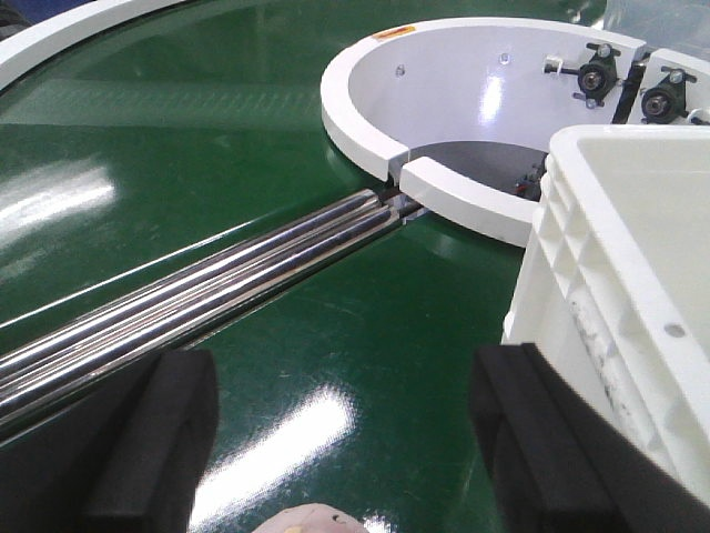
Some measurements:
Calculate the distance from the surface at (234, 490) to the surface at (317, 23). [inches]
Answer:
37
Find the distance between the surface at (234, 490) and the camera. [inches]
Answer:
15
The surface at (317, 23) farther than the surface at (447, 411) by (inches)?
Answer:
26
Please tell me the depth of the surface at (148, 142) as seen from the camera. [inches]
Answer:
28
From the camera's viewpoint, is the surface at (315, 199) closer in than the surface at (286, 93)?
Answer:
Yes
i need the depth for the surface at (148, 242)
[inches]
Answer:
22
